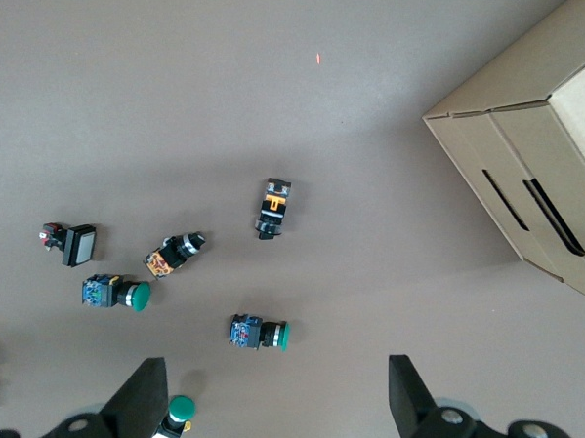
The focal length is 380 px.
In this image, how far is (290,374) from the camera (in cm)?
55.0

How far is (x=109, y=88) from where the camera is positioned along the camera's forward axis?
46.9cm

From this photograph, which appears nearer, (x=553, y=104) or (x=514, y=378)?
(x=553, y=104)

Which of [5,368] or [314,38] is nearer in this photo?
[314,38]

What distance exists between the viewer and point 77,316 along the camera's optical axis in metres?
0.536

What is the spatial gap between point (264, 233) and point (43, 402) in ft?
1.422

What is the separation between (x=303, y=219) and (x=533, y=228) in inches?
10.43

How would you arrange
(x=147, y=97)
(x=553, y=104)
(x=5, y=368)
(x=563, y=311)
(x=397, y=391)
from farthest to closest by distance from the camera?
(x=5, y=368) → (x=563, y=311) → (x=147, y=97) → (x=553, y=104) → (x=397, y=391)

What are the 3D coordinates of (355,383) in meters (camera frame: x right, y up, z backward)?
(0.093, -0.245, -0.552)

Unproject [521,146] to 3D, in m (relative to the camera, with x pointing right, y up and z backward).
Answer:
(0.181, 0.057, -0.293)

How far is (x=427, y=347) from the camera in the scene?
0.537 metres

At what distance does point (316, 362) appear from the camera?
1.788 feet

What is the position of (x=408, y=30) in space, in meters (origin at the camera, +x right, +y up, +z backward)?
(0.139, 0.225, -0.447)

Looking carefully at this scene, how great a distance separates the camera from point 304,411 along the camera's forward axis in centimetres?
56.4

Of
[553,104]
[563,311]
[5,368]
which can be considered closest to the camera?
[553,104]

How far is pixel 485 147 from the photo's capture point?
357 mm

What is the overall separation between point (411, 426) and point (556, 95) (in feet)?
0.709

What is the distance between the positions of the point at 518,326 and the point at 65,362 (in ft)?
2.155

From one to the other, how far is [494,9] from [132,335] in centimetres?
63.3

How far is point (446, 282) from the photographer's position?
0.514 metres

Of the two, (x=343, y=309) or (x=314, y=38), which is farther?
(x=343, y=309)

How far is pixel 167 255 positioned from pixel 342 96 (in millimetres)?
297

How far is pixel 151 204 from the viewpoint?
0.499 metres
